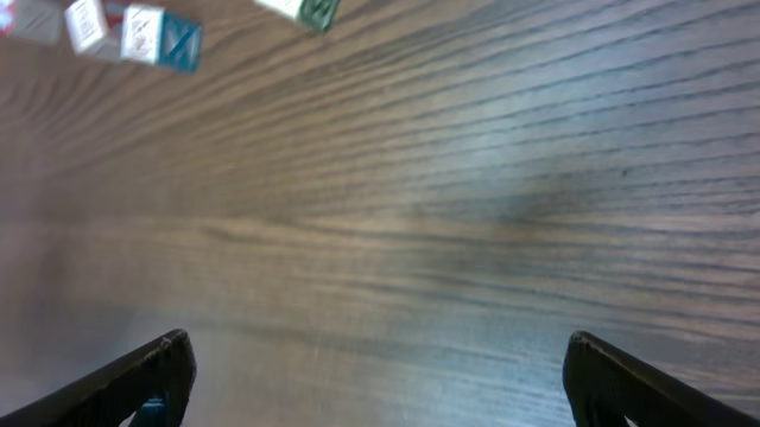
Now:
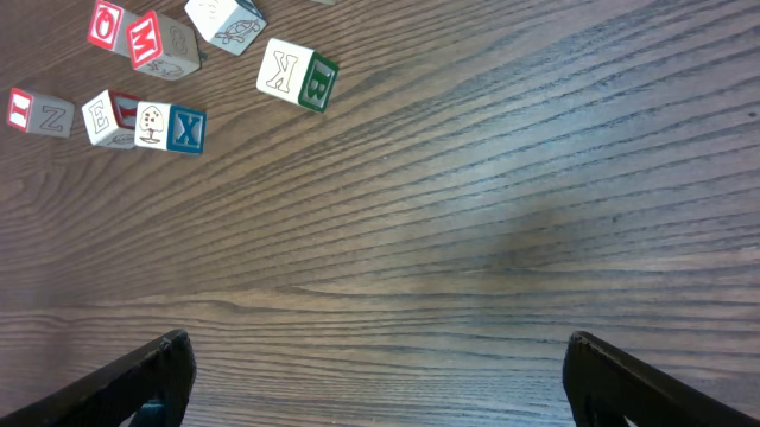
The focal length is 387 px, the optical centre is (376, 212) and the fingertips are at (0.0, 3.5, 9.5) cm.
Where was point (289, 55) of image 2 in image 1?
out of view
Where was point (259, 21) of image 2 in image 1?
out of view
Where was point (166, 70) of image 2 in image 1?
out of view
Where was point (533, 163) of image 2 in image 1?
[546, 104]
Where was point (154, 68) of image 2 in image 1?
out of view
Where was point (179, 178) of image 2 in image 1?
[172, 97]
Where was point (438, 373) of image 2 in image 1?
[423, 314]
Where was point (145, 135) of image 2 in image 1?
[133, 47]
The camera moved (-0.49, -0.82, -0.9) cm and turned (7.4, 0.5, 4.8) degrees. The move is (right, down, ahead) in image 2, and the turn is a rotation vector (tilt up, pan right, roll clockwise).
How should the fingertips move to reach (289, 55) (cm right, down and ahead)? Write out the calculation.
In image 1: out of view, so can't triangulate
Depth ≈ 20.7 cm
Right of the camera = (x - centre x) · depth / focal length = (289 - 376) · 20.7 / 387 = -4.7 cm
Down from the camera = (y - centre y) · depth / focal length = (55 - 212) · 20.7 / 387 = -8.4 cm
Offset = (right, down, depth) - fingertips = (-4.7, -8.4, 20.7) - (0.0, 3.5, 9.5) = (-4.7, -11.9, 11.2) cm
Would closing now pinch that exact spot? no
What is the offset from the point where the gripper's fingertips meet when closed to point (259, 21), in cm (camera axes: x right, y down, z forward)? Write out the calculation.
In image 1: out of view, so can't triangulate
Depth ≈ 24.2 cm
Right of the camera = (x - centre x) · depth / focal length = (259 - 376) · 24.2 / 387 = -7.3 cm
Down from the camera = (y - centre y) · depth / focal length = (21 - 212) · 24.2 / 387 = -11.9 cm
Offset = (right, down, depth) - fingertips = (-7.3, -11.9, 24.2) - (0.0, 3.5, 9.5) = (-7.3, -15.4, 14.7) cm
Would closing now pinch that exact spot? no
